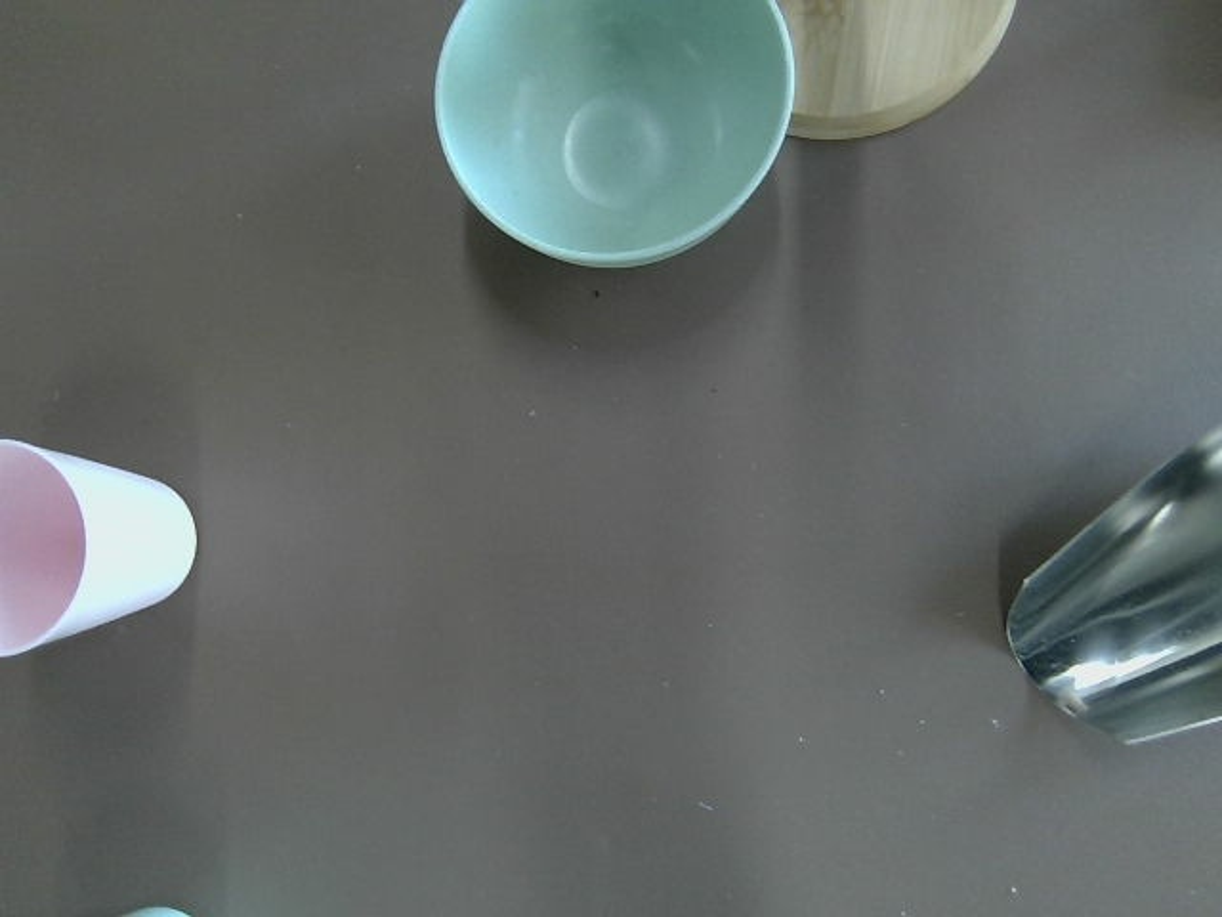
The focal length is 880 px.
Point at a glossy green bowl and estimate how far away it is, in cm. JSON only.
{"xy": [608, 128], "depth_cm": 37.8}
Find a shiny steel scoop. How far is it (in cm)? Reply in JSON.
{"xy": [1114, 625], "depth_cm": 32.0}
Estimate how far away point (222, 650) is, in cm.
38.0
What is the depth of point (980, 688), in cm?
34.3
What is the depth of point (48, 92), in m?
0.416
